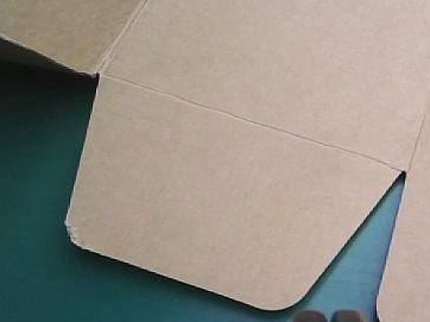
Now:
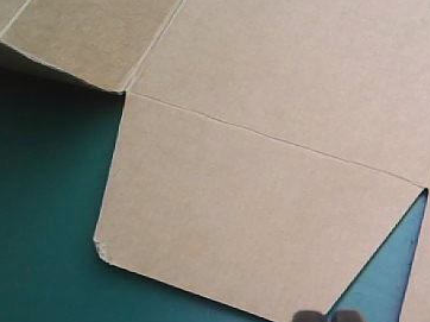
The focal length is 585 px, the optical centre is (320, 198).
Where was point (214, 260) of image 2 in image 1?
[188, 244]
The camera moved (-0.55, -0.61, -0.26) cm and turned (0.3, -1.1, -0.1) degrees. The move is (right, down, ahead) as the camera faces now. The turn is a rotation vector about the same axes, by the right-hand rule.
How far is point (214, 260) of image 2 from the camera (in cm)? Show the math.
Match in image 1: (188, 244)
Lens distortion: small
With the camera's turn undone = (188, 244) rotated by (-0.3, 1.1, 0.1) degrees = (200, 247)
Parallax in x = 200 - 214 = -14 px
Pixels from centre = 200 - 320 = -120 px
Depth = (focal length * move right - pixels from centre * move ahead) / parallax = (585 * (-0.55) - (-120) * (-0.26)) / (-14) = (-321.75 - 31.2) / (-14) = -352.95 / (-14) = 25.2 cm
